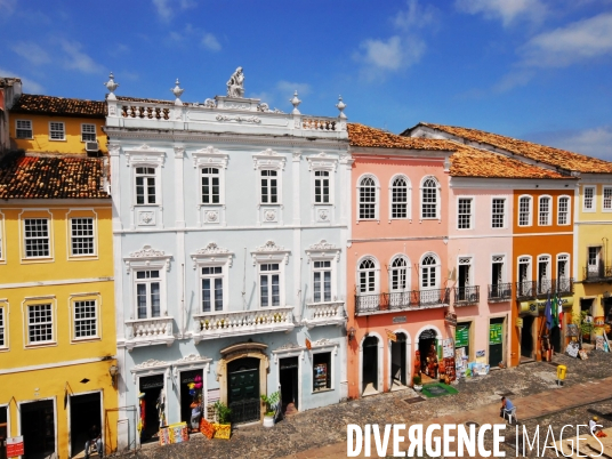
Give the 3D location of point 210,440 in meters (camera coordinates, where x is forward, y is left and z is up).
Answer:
(18.94, 4.05, -8.94)

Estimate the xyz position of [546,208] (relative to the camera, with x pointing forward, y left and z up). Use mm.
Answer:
(27844, -14869, 1310)

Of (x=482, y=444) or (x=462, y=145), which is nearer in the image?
(x=482, y=444)

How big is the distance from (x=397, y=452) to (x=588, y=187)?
862 inches

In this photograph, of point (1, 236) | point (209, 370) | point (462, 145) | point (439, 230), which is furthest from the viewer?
point (462, 145)

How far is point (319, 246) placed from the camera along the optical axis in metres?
21.7

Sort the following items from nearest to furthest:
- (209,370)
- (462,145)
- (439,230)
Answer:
(209,370), (439,230), (462,145)

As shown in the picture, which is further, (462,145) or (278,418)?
(462,145)

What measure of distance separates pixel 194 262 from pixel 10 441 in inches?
367

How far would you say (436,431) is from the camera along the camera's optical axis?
64.7ft

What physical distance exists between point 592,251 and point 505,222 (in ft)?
26.9

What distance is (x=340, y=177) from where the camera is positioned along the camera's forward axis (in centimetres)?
2207

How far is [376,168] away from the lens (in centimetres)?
2285

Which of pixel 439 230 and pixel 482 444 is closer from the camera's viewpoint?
pixel 482 444

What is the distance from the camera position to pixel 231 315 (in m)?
19.7

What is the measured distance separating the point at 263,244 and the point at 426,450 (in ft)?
36.1

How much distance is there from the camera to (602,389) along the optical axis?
2373cm

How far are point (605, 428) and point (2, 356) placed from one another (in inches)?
974

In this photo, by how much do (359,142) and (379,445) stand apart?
14.0m

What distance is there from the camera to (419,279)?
79.6 feet

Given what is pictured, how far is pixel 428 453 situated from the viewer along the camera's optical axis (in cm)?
1791

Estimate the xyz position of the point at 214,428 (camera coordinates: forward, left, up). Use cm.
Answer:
(1912, 394, -853)

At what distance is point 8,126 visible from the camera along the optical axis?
2177cm
